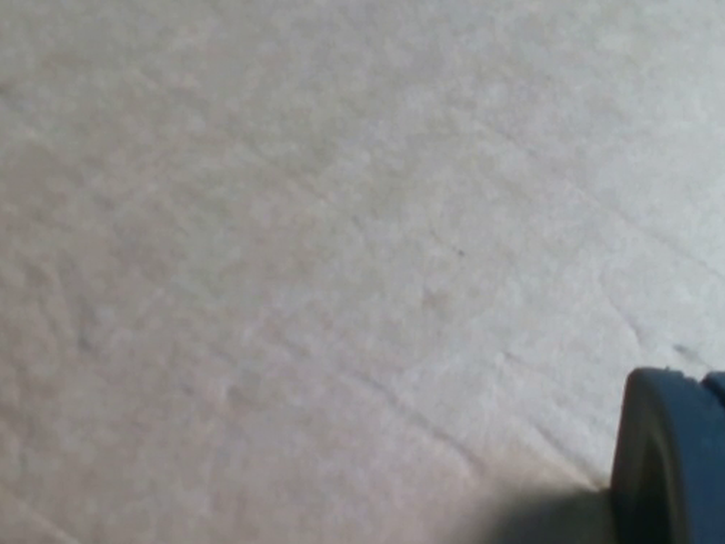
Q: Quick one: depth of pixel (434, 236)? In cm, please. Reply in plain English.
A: Roughly 17.8 cm from the viewpoint.
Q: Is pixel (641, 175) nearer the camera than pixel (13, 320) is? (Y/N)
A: N
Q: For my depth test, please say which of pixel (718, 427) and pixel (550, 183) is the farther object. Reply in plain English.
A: The farther one is pixel (550, 183).
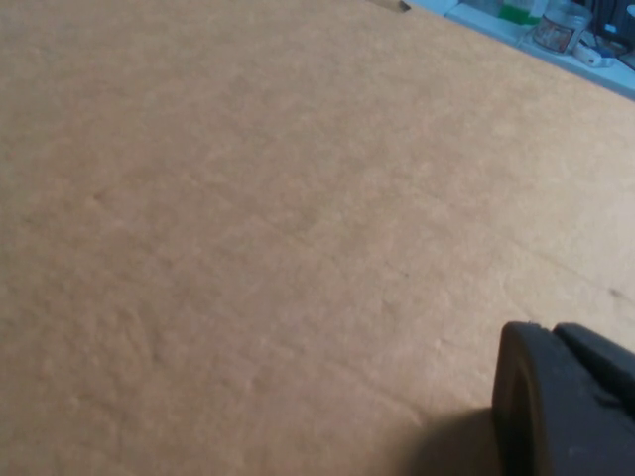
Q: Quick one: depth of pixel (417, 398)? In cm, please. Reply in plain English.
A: Roughly 18.7 cm from the viewpoint.
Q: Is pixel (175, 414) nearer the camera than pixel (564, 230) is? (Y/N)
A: Y
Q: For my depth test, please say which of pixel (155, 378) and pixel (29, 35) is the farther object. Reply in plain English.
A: The farther one is pixel (29, 35).
